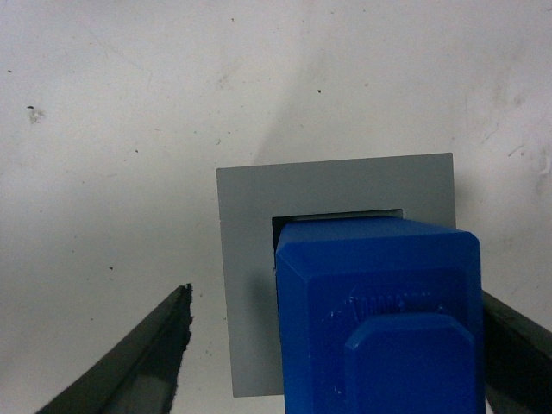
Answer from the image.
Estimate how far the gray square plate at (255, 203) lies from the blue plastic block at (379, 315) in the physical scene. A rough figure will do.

It comes to 7 centimetres.

